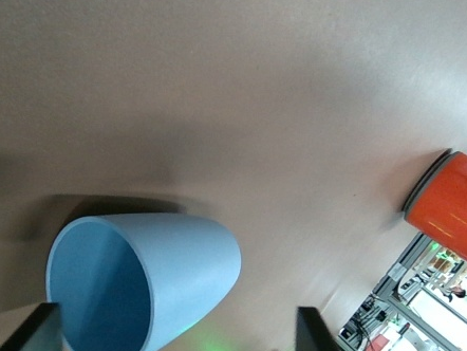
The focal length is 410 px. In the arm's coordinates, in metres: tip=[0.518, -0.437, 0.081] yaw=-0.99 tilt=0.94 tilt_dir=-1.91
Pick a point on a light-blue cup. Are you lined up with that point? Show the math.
Light-blue cup: at (134, 277)
Where the gripper would land if lowered vertically: (86, 218)
Error right in the picture ≈ 0.017 m
Error up in the picture ≈ -0.076 m
Picture right, in the arm's axes = (cos(yaw), sin(yaw)) = (cos(-0.99), sin(-0.99)) = (0.549, -0.836)
Picture up, in the arm's axes = (-sin(yaw), cos(yaw)) = (0.836, 0.549)
Move = error right · picture right + error up · picture up = 0.017 · (0.549, -0.836) + (-0.076) · (0.836, 0.549) = (-0.054, -0.056) m
Target = tip + move = (0.518, -0.437) + (-0.054, -0.056) = (0.464, -0.493) m
Length of the move = √((-0.054)² + (-0.056)²) = 0.078 m
Lined up (within 0.02 m)? 0.078 ≥ 0.02, so no
